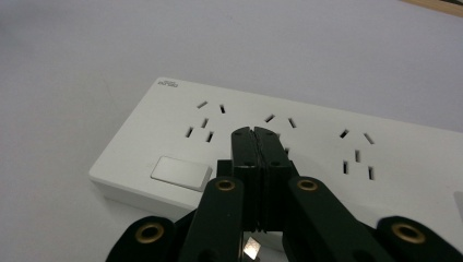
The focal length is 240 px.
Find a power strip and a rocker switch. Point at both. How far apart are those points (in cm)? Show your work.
Power strip: at (306, 147), depth ≈ 13.1 cm
Rocker switch: at (181, 171), depth ≈ 12.2 cm
Difference across the image ≈ 6.8 cm
Depth difference = 13.1 - 12.2 = 0.9 cm
Total distance = sqrt(difference across the image^2 + depth difference^2) = sqrt(6.8^2 + 0.9^2) = 6.9 cm
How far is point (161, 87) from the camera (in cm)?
16.5
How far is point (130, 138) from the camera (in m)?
0.14
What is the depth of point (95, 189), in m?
0.14
